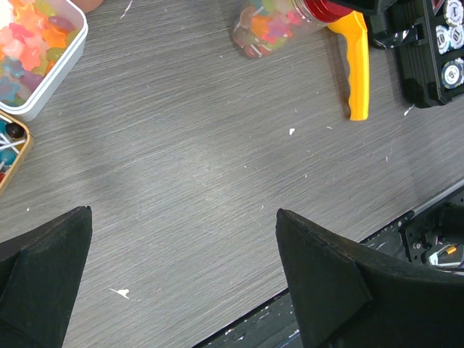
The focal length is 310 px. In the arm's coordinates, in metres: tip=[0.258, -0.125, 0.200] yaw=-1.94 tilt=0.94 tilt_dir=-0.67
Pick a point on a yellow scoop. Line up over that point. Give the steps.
Yellow scoop: pixel (349, 25)
Spot straight below the gripper: (117, 195)
Gap right in the image ≈ 0.275 m
Gap up in the image ≈ 0.205 m
Image right, in the arm's axes = (cos(yaw), sin(yaw)) = (cos(-1.94), sin(-1.94)) = (-0.361, -0.933)
Image up, in the arm's axes = (-sin(yaw), cos(yaw)) = (0.933, -0.361)
Move = gap right × image right + gap up × image up = 0.275 × (-0.361, -0.933) + 0.205 × (0.933, -0.361) = (0.092, -0.331) m
New position = tip + move = (0.258, -0.125) + (0.092, -0.331) = (0.350, -0.456) m
Length of the move = √(0.092² + (-0.331)²) = 0.344 m
Lined up before moving (within 0.02 m)? 0.344 ≥ 0.02, so no
